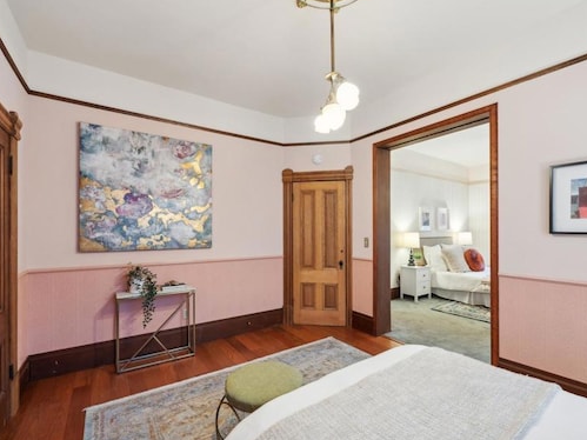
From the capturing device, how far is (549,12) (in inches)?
83.8

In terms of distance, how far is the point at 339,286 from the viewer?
398cm

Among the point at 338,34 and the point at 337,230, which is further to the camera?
the point at 337,230

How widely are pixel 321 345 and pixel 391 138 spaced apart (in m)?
2.44

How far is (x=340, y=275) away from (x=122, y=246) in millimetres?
2503

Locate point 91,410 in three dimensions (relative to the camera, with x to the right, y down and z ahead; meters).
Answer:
(-1.44, 1.36, 2.23)

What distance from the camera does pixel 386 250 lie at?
374 centimetres

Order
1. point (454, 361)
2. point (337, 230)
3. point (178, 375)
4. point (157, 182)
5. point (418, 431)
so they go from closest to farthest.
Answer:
1. point (418, 431)
2. point (454, 361)
3. point (178, 375)
4. point (157, 182)
5. point (337, 230)

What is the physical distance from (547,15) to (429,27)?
81 cm

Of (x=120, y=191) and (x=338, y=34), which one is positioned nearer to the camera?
(x=338, y=34)

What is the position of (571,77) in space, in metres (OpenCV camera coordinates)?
(1.95, -1.00, 2.07)

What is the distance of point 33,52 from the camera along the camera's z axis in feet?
9.17

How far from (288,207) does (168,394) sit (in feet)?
8.18

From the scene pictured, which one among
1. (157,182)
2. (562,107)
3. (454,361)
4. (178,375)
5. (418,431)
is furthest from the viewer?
(157,182)

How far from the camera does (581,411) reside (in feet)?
3.57

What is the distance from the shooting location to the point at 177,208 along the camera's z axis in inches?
133

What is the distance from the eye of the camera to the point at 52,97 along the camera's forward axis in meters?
2.86

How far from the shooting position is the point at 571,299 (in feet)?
6.73

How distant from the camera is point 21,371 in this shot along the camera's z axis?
2.53m

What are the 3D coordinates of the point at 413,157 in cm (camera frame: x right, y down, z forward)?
(236, -122, 590)

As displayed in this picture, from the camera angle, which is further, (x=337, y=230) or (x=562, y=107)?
(x=337, y=230)

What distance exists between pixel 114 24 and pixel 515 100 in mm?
3137

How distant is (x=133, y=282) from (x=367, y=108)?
323 centimetres
